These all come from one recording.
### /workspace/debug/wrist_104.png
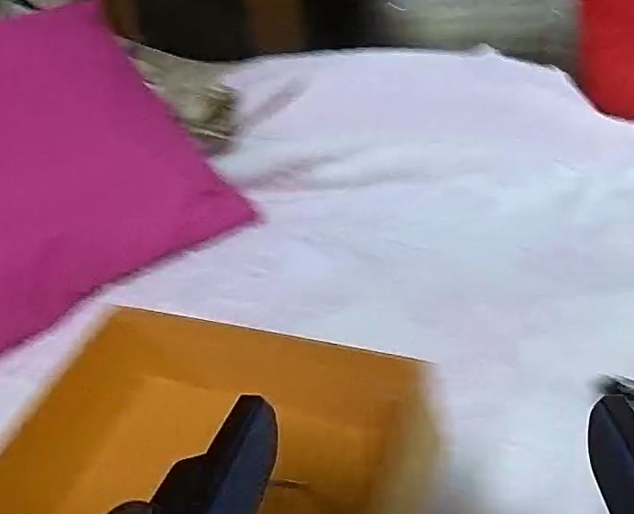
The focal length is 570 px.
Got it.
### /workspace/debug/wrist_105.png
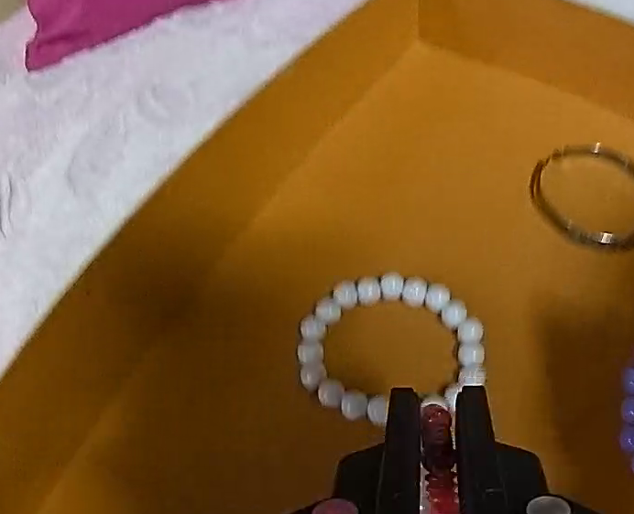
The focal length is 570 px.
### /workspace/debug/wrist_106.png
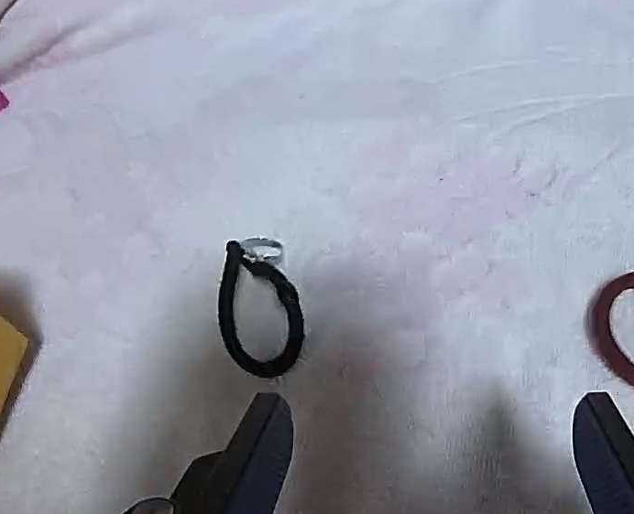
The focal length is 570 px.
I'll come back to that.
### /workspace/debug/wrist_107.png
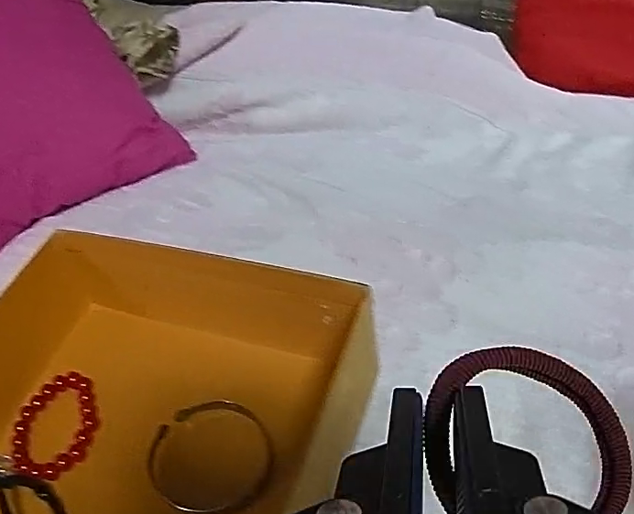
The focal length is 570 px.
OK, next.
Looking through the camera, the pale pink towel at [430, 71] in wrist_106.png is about 305 mm away.
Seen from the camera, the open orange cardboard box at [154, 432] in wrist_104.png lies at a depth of 312 mm.
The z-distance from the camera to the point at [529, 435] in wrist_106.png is 157 mm.
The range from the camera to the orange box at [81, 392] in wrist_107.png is 286 mm.
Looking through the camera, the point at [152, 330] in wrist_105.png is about 216 mm away.
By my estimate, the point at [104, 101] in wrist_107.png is 498 mm from the camera.
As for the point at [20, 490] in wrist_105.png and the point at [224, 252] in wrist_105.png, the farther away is the point at [224, 252] in wrist_105.png.
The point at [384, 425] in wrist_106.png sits 172 mm from the camera.
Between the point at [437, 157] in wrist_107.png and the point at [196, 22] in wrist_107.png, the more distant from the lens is the point at [196, 22] in wrist_107.png.
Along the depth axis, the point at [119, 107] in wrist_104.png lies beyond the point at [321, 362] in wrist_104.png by 275 mm.
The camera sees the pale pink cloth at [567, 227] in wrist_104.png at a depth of 418 mm.
